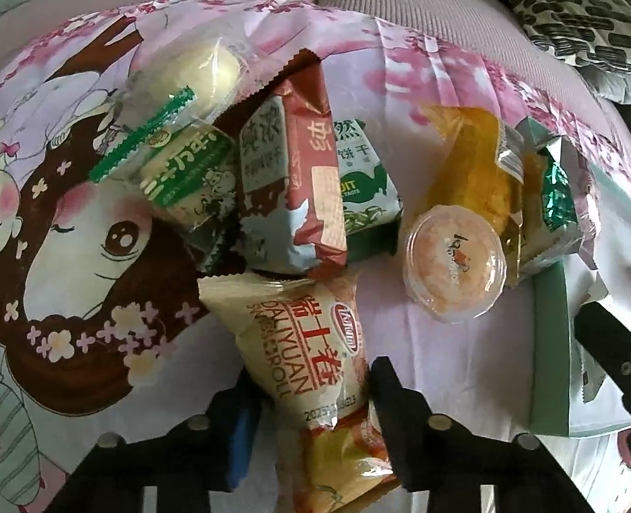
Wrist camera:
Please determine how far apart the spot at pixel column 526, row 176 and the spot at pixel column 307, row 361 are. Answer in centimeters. 14.5 cm
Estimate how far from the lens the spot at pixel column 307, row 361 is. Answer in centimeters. 9.0 cm
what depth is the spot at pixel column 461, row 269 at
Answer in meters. 0.116 m
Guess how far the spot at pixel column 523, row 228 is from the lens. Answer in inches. 5.3 in
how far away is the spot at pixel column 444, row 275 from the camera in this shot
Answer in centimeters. 11.5 cm
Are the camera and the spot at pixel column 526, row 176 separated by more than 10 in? no
